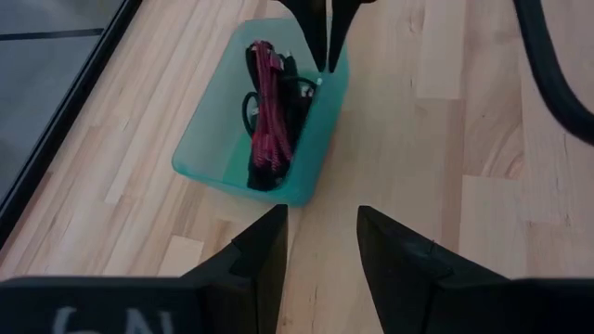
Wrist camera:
The gripper must shift which way to line up with the teal bin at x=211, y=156, left or right?

left

How far away along the pointing direction is the teal bin from the gripper fingertips? Measure in centimetres.

22.1

